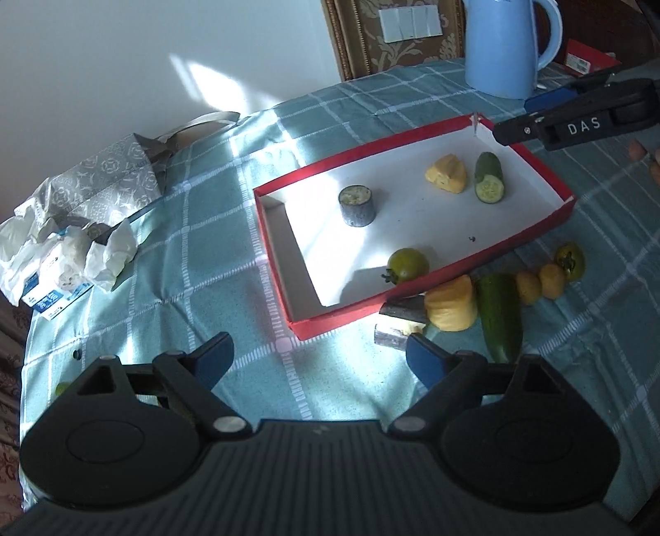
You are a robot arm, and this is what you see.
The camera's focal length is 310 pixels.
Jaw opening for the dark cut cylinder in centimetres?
Just about 3.2 cm.
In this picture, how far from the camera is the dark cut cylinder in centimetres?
About 28.8 cm.
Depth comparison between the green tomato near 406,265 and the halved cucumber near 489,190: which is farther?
That would be the halved cucumber.
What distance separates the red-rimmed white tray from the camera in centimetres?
About 29.3 cm.
